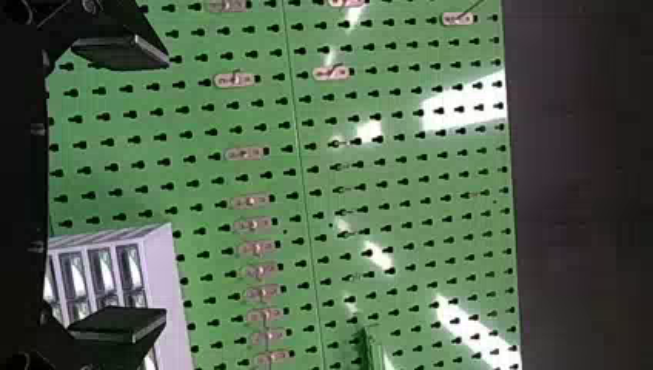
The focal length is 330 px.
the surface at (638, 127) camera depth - 1.506 m.
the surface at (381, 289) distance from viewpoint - 0.755 m.
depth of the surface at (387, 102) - 0.725 m.
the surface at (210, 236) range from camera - 0.689 m.
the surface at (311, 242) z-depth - 0.723 m.
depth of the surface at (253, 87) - 0.681 m.
